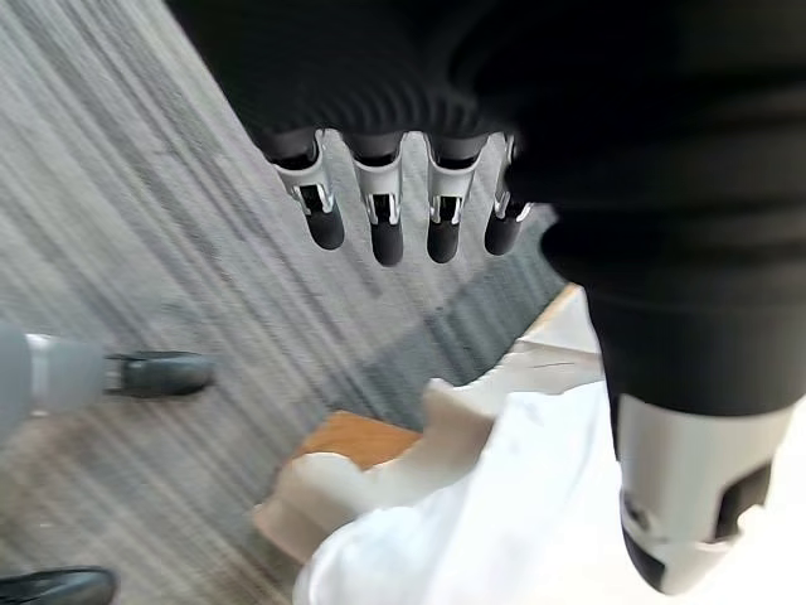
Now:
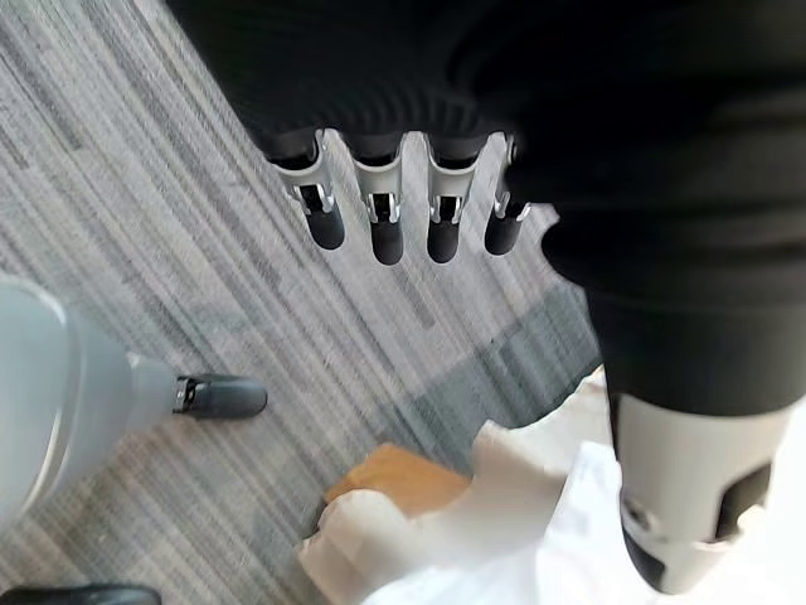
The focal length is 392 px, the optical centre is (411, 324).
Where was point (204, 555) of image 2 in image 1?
[158, 533]
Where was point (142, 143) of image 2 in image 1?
[54, 108]
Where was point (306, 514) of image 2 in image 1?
[262, 484]
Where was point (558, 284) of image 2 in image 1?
hidden
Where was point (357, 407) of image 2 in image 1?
[308, 378]
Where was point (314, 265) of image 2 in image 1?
[253, 236]
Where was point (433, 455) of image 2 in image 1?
[386, 417]
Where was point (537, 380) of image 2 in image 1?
[480, 342]
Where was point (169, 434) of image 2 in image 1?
[108, 416]
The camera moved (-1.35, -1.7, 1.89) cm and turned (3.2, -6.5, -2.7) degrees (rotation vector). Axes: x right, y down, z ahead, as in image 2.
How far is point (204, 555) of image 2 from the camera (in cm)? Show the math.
Same point in image 1: (158, 533)
Lens distortion: small
Without the rotation = (158, 533) rotated by (-3.2, 6.5, 2.7) degrees = (201, 536)
Disparity in y = 536 - 555 = -19 px
Pixels from centre = 536 - 324 = 212 px
Depth = (focal length * move down - pixels from centre * move ahead) / disparity = (392 * (-1.7) - 212 * 1.89) / (-19) = (-666.4 - 400.68) / (-19) = -1067.08 / (-19) = 56.2 cm
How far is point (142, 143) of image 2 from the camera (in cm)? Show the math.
Same point in image 1: (54, 108)
Lens distortion: small
Without the rotation = (54, 108) rotated by (-3.2, 6.5, 2.7) degrees = (145, 139)
Disparity in y = 139 - 143 = -4 px, too small to triangulate
Estimated depth: about 55.6 cm
